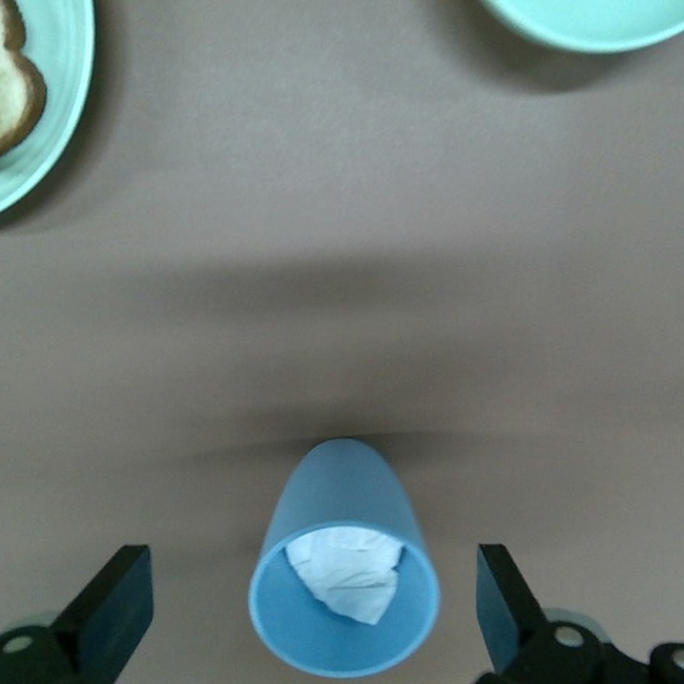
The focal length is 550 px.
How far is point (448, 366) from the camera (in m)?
0.310
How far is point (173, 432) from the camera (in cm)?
31.5
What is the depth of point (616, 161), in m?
0.281
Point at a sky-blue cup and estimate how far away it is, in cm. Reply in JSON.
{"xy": [341, 485], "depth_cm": 25.5}
